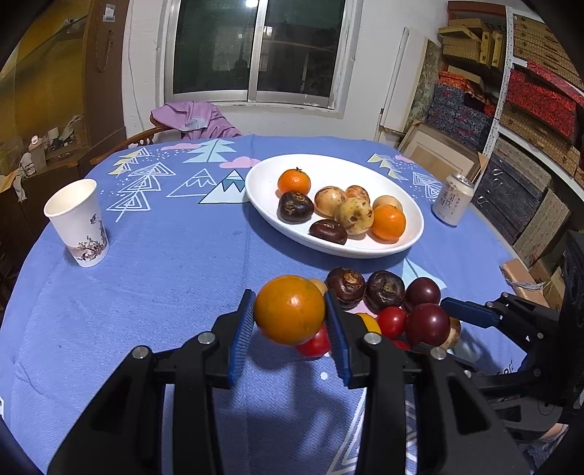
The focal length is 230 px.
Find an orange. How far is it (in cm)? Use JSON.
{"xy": [289, 310], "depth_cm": 10.1}
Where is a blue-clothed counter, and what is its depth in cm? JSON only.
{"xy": [164, 292], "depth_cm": 18.5}
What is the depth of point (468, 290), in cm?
22.9
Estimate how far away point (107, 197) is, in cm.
28.6
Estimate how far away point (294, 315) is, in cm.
10.0
